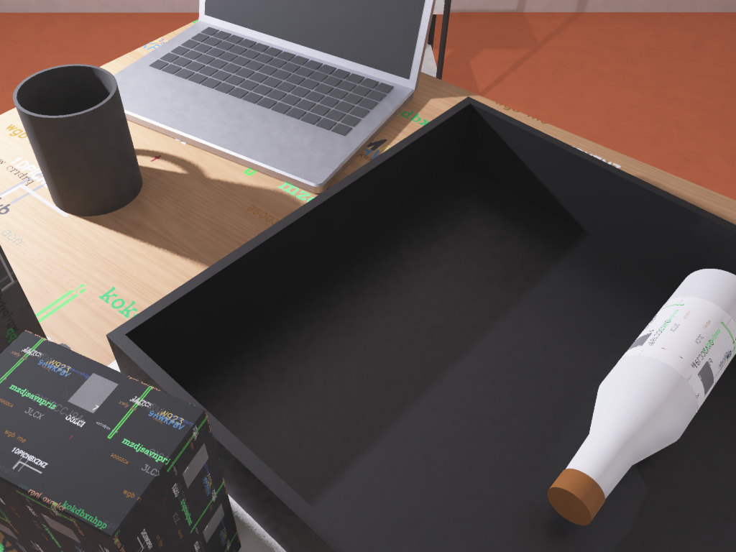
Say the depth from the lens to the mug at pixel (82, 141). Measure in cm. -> 58.0 cm
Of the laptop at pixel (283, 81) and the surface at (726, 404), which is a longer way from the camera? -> the laptop at pixel (283, 81)
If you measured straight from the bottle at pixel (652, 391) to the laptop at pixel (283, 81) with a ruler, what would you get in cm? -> 53.0 cm
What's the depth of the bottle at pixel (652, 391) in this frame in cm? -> 44.7 cm
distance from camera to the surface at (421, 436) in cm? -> 48.5 cm
